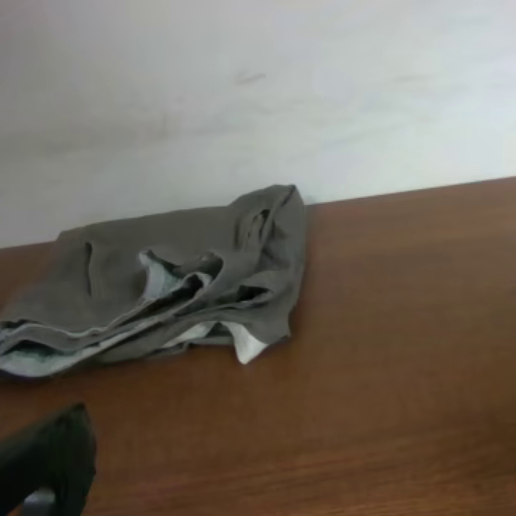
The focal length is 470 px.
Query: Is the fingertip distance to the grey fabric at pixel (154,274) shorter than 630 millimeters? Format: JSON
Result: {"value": true}
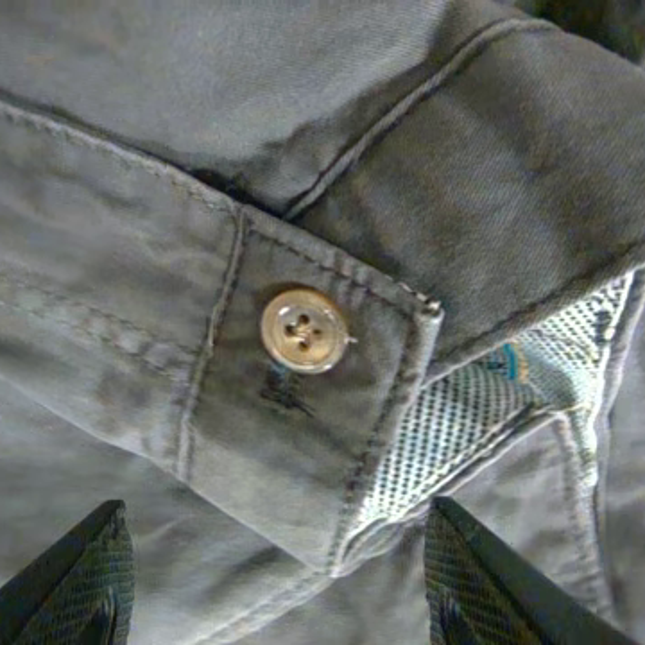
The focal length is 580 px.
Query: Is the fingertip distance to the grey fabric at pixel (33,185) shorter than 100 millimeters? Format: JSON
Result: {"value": true}
